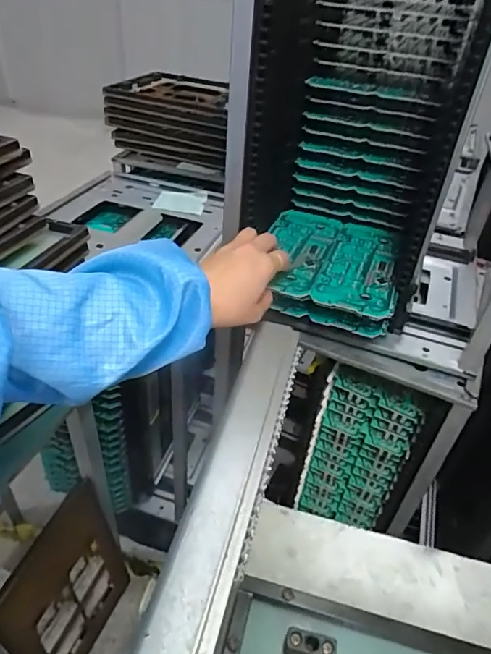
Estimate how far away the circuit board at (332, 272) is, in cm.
57.8
